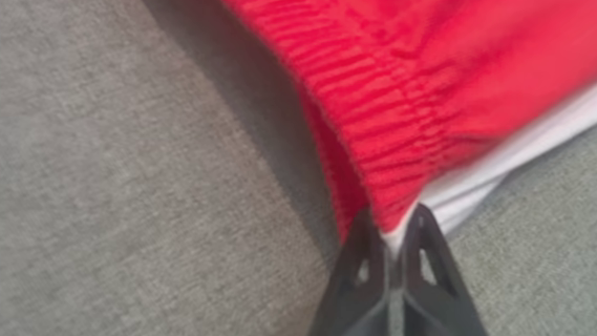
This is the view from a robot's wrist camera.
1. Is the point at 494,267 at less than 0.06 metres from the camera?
no
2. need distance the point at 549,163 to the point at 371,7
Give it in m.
0.067
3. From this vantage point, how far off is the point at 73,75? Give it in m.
0.116
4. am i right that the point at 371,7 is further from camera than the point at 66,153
yes
